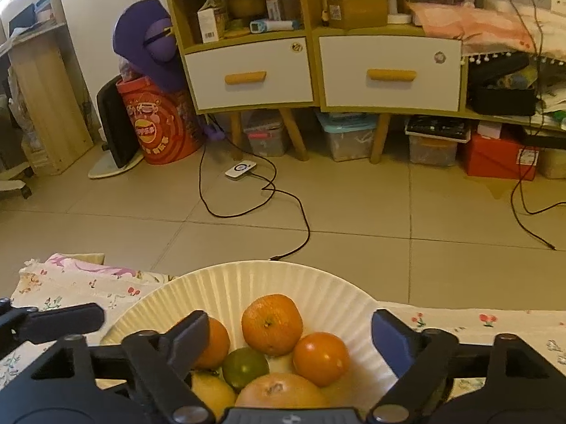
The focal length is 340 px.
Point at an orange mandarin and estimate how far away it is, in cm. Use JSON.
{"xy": [270, 325], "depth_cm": 19.3}
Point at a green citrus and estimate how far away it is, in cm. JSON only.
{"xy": [244, 368], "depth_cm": 18.9}
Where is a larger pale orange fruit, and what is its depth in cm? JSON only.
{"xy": [279, 391], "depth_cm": 16.2}
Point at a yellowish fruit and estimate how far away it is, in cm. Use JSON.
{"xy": [213, 391], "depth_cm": 17.3}
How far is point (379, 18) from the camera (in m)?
0.71
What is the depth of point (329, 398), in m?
0.18
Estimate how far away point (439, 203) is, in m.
0.82
